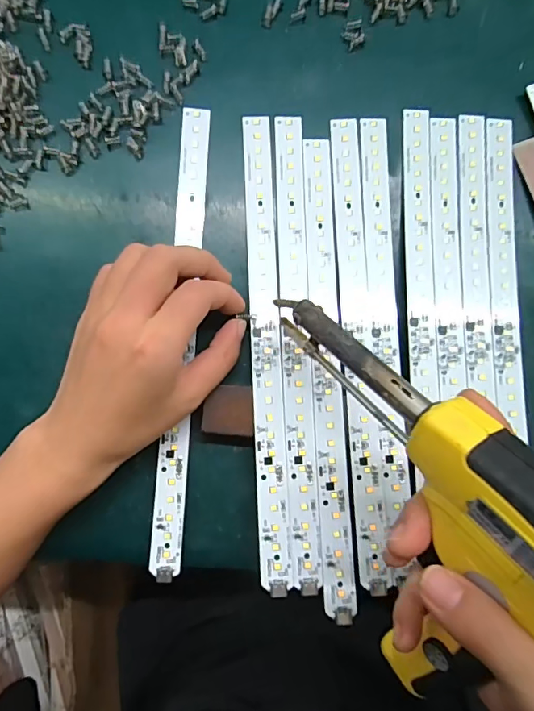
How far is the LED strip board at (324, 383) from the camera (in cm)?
28.2
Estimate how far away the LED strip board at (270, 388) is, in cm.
28.3
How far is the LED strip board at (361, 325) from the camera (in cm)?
28.6
